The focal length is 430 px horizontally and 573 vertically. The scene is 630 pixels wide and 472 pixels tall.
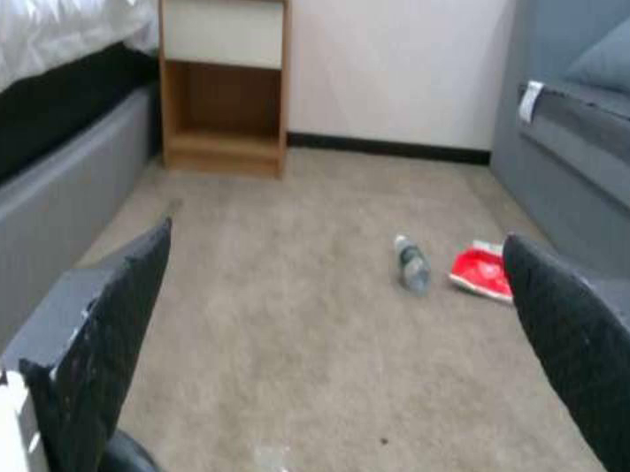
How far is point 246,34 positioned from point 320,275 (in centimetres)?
66.7

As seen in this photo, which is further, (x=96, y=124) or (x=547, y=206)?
(x=547, y=206)

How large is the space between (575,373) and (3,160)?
911 millimetres

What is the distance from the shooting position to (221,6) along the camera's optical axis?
1.312 meters

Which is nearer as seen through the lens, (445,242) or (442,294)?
(442,294)

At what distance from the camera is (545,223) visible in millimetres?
1312

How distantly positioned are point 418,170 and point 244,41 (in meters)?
0.752

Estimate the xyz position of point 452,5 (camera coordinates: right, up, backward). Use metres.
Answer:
(0.506, 0.635, -1.612)

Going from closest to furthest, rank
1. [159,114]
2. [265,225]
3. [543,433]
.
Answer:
[543,433], [265,225], [159,114]

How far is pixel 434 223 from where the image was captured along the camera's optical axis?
130.9cm

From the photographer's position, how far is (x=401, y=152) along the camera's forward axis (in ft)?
5.864

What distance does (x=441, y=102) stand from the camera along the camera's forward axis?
1.724m

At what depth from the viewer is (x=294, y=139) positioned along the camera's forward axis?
69.53 inches

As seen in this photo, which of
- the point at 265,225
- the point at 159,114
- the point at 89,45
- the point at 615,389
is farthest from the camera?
the point at 159,114

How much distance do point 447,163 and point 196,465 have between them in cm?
146.0

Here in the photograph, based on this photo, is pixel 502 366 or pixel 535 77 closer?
pixel 502 366

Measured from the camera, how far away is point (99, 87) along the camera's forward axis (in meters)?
1.117

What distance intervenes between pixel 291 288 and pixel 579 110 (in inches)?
32.45

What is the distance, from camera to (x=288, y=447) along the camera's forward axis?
2.054 feet

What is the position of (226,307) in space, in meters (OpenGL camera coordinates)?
(-0.180, -0.111, -0.882)

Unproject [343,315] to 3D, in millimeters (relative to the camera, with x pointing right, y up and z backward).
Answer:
(60, -124, -899)

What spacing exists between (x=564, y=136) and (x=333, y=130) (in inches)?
32.90

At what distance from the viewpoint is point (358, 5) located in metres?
1.612
